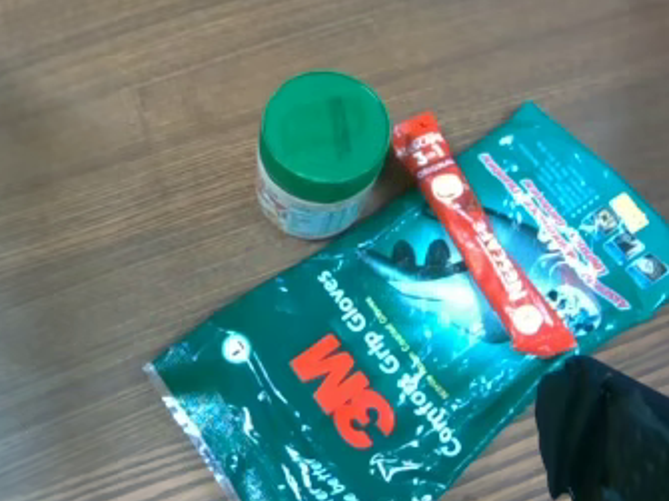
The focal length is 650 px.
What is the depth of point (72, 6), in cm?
46.7
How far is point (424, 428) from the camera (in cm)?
32.4
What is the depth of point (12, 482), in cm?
32.9
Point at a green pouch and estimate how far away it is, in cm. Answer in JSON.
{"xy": [346, 386], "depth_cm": 33.4}
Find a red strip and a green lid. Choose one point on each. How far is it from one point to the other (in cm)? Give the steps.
Red strip: at (536, 328), depth ≈ 34.3 cm
Green lid: at (322, 132), depth ≈ 32.5 cm
Difference in the image plane ≈ 15.5 cm
Depth difference = 34.3 - 32.5 = 1.8 cm
Total distance = √(difference in the image plane² + depth difference²) = √(15.5² + 1.8²) = 15.6 cm
